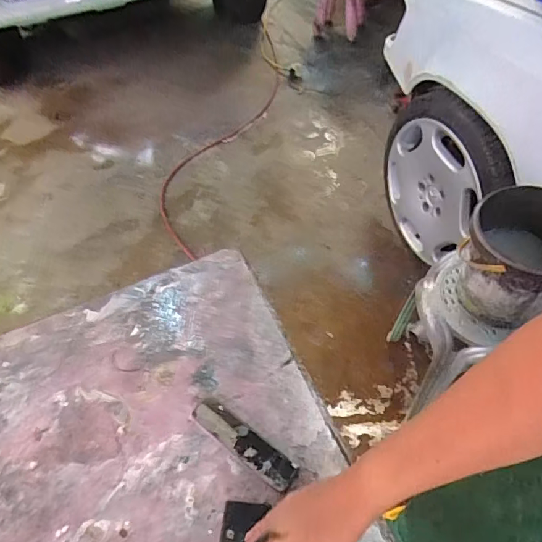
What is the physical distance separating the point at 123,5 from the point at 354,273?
1658 millimetres

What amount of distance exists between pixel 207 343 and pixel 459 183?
97.5cm

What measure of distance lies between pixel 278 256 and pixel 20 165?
1.309 m

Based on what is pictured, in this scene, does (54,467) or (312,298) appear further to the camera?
(312,298)

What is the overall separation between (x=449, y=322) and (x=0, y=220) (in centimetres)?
173.9

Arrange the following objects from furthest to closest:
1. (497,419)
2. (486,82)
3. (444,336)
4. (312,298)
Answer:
(312,298), (486,82), (444,336), (497,419)

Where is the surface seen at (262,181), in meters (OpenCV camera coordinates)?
(-0.035, -0.380, 1.906)

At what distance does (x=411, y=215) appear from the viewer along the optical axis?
1531 millimetres

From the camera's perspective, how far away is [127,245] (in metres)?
1.727

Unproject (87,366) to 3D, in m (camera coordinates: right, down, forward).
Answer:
(-0.281, 0.147, 0.687)

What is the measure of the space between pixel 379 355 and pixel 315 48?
179.2 cm

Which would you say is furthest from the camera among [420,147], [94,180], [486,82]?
[94,180]

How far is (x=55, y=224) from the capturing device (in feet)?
6.052

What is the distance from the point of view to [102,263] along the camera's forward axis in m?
1.690

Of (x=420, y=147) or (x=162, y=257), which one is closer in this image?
(x=420, y=147)

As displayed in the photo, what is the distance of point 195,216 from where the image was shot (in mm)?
1788

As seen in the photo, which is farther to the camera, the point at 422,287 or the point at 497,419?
the point at 422,287

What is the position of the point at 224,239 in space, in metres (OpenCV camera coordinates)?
(-0.183, -0.122, 1.758)

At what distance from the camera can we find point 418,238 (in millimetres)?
1540

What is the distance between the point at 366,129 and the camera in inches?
80.10

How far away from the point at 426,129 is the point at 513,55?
0.291m

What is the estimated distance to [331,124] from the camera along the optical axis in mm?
2068

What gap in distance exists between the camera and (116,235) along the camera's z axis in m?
1.782
